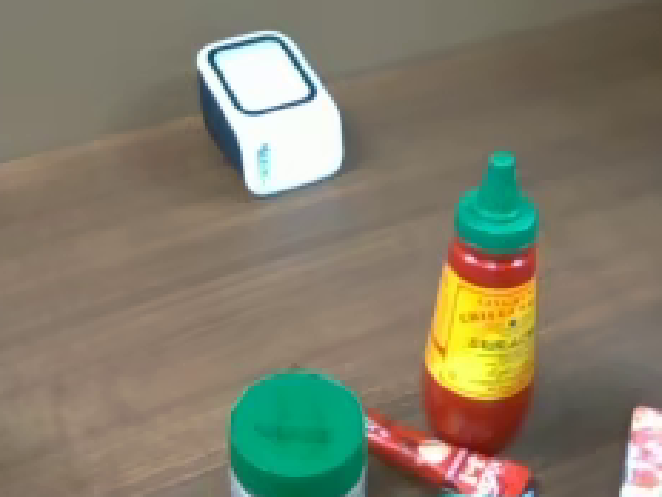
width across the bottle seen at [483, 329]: 5.0 centimeters
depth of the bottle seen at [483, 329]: 47.2 centimeters
